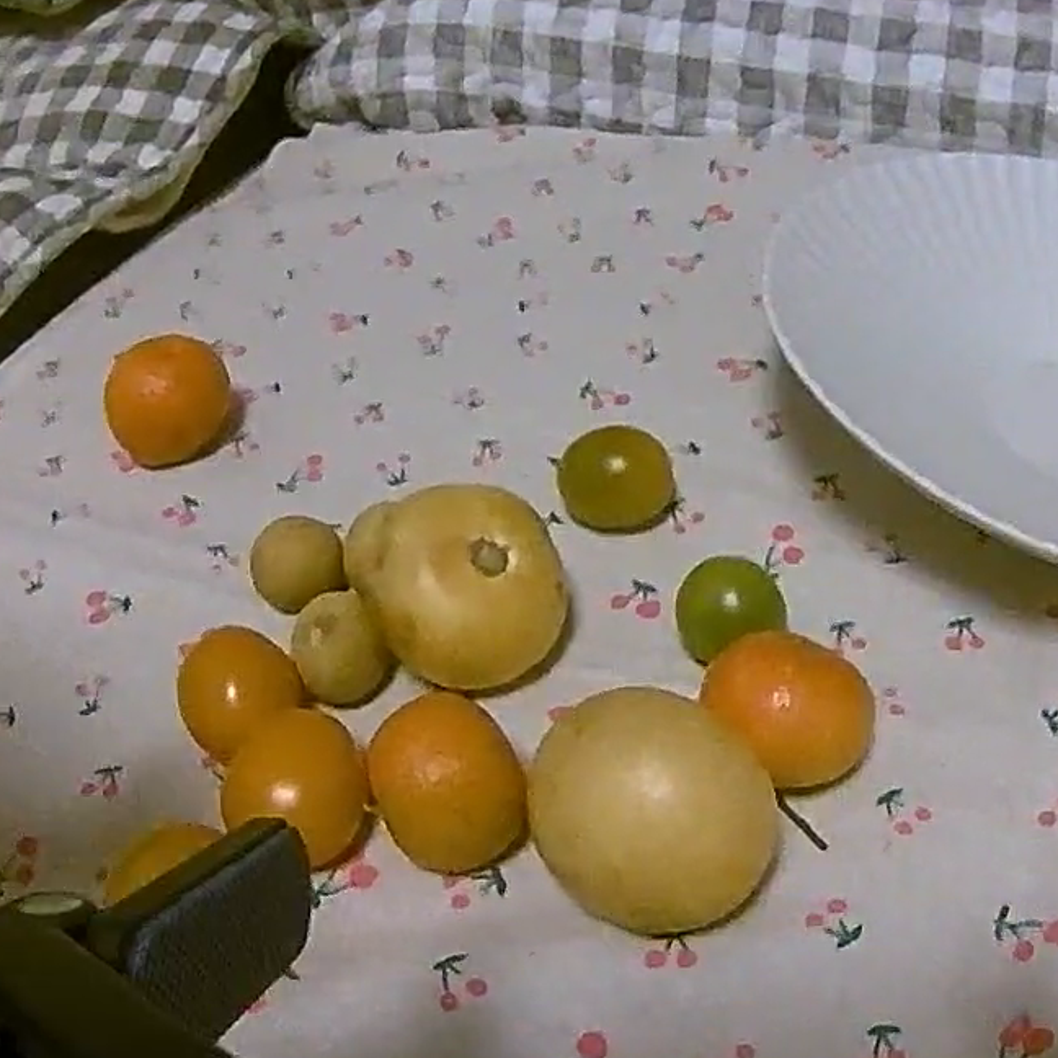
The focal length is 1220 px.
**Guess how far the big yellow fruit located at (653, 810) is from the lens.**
about 22.2 cm

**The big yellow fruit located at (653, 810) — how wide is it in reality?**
about 5.1 cm

